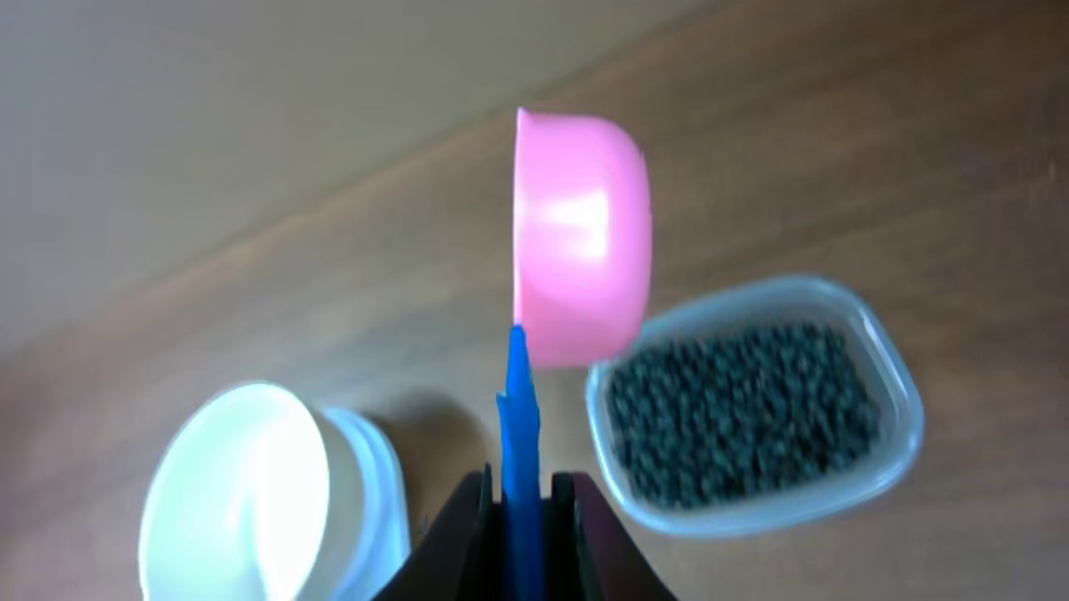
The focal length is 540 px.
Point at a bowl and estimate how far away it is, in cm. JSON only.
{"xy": [789, 299], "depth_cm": 30.3}
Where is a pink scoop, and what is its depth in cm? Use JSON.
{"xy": [580, 201], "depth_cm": 14.0}
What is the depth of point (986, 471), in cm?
29.1
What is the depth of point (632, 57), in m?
0.495
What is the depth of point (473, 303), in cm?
46.7
